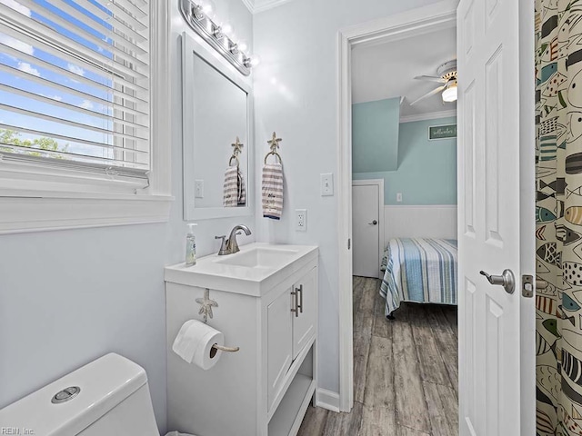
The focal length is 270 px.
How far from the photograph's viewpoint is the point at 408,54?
2.60 meters

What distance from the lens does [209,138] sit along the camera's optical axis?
4.78ft

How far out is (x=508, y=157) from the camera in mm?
765

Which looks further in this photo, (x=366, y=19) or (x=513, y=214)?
(x=366, y=19)

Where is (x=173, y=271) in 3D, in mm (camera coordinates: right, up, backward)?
(-488, -221, -1121)

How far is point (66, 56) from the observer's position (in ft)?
2.65

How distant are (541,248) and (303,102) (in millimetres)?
1340

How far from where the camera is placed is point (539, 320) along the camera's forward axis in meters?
0.83

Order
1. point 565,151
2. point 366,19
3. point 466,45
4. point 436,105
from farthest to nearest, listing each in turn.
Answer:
point 436,105, point 366,19, point 466,45, point 565,151

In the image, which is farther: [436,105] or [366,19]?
[436,105]

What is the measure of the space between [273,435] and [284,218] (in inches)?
43.3

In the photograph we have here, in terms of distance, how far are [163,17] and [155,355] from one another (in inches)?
55.0

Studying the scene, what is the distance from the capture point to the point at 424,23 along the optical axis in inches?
55.9

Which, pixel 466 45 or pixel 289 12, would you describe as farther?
pixel 289 12

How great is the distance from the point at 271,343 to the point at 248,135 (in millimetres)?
1266

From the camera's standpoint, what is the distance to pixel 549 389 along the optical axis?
0.81 meters

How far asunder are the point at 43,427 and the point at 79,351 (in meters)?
0.26

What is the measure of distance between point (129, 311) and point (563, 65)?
1.56m

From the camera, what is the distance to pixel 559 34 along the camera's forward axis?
75 centimetres

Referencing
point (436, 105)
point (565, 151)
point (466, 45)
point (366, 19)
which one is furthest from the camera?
point (436, 105)

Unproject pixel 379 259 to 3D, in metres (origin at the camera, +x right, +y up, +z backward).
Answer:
(1.51, -0.71, -4.61)

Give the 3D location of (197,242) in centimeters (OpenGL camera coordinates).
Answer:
(-47, -13, -137)

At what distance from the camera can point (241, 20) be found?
5.55 feet
